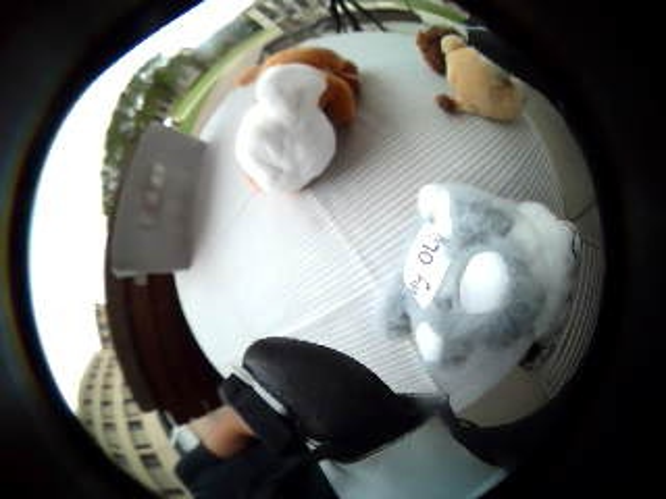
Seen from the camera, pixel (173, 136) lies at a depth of 25 cm.
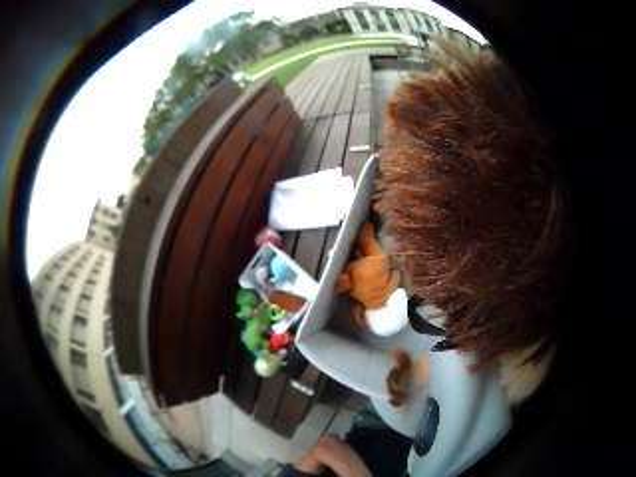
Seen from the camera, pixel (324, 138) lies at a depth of 107 cm.
